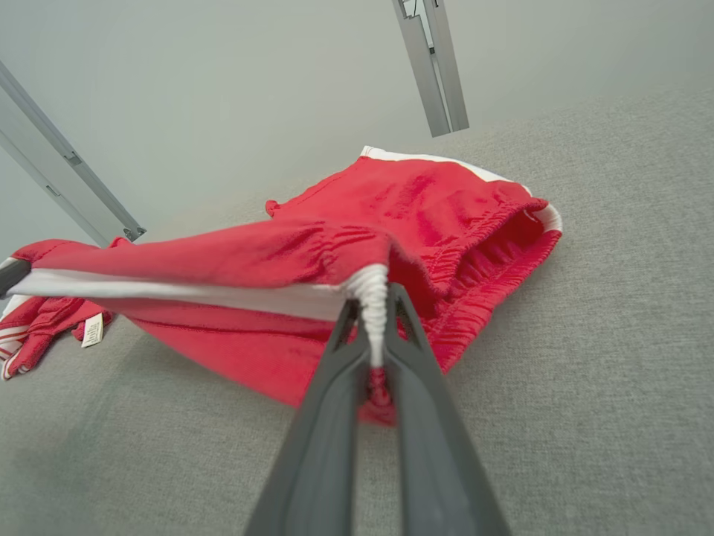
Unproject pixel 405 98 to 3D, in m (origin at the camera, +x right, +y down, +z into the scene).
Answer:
(0.095, -0.325, 0.701)

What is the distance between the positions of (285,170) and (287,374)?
2.601 ft

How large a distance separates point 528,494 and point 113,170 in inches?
48.76

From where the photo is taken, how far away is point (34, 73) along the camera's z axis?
2.936 ft

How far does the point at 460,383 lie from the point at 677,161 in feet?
0.697

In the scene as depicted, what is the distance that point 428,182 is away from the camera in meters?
0.297

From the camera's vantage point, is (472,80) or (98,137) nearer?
(472,80)

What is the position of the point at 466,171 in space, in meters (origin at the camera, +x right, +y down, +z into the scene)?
(0.088, -0.077, 0.291)

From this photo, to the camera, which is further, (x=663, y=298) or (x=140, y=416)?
(x=140, y=416)

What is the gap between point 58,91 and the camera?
0.917 meters

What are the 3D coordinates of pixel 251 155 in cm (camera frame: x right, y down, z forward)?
(-25.4, -27.0, 88.8)

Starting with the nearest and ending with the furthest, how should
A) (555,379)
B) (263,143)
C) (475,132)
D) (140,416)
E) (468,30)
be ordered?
(555,379)
(140,416)
(475,132)
(468,30)
(263,143)

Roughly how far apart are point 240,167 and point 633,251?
0.879 metres

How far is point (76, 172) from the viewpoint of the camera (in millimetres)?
1070

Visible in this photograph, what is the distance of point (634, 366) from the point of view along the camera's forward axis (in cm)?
15.9

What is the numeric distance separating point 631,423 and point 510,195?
0.131m

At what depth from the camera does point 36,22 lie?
2.631 feet

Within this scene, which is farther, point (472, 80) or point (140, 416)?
point (472, 80)

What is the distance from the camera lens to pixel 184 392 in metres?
0.267

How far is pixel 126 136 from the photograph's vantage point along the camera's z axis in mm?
956

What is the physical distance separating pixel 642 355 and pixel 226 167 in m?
0.942

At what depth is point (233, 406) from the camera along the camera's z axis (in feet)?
0.787

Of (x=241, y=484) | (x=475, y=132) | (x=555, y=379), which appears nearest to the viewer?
(x=555, y=379)
